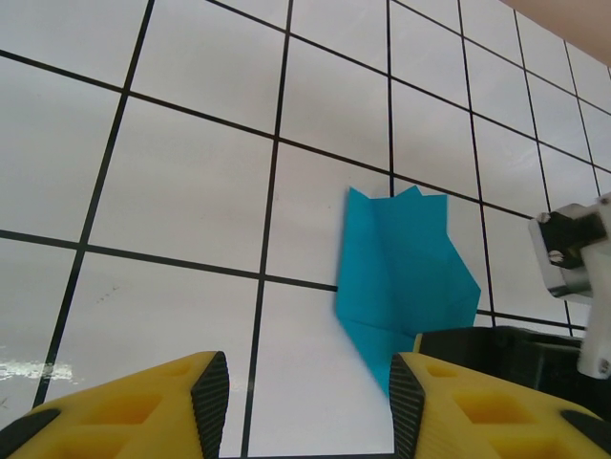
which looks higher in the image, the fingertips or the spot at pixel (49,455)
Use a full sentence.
In the image, the fingertips appear higher than the spot at pixel (49,455).
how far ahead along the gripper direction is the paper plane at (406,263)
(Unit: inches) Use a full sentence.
Ignoring sideways offset, the paper plane at (406,263) is ahead of the fingertips along the gripper's pointing direction by 6.6 in.
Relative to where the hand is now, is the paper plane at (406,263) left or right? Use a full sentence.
Relative to my fingers, the paper plane at (406,263) is on my right.
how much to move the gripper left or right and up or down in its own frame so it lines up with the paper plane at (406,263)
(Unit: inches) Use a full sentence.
In gripper coordinates, pointing the fingers straight at the paper plane at (406,263) calls for a shift of 2.8 in to the right and 2.8 in down.
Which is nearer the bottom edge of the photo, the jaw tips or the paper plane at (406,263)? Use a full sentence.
The jaw tips are nearer the bottom of the photo than the paper plane at (406,263).
